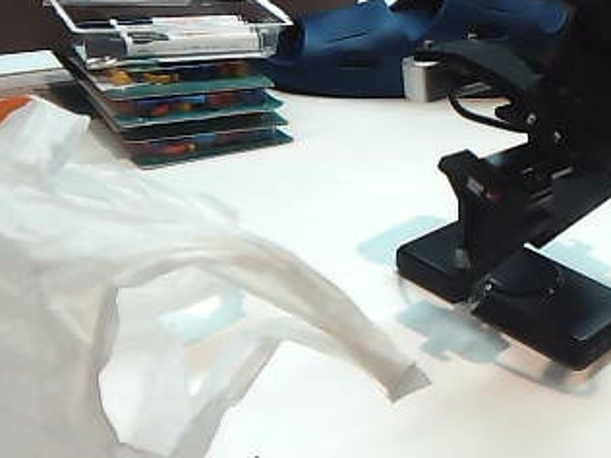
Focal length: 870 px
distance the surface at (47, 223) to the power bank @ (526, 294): 29.9 cm
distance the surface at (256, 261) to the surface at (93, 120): 50.6 cm
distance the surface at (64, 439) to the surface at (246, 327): 22.7 cm
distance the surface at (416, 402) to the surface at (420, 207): 22.1 cm
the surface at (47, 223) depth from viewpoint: 27.1 cm
